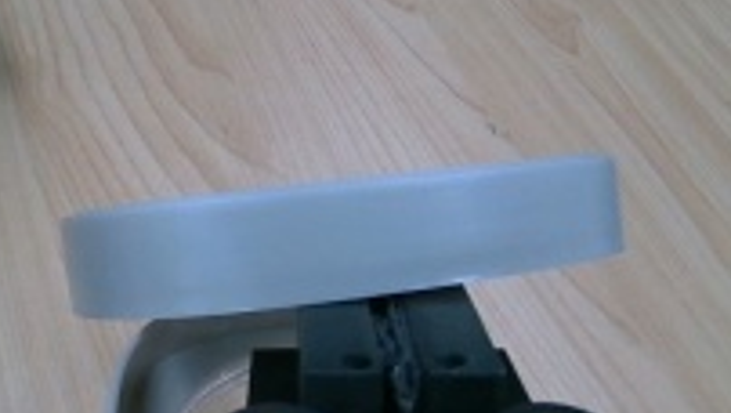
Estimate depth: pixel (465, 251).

9.3 centimeters.

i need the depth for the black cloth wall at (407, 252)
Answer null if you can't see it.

null

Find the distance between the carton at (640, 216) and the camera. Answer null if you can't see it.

null

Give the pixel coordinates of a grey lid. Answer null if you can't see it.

(345, 237)

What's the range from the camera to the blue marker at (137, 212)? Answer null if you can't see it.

null

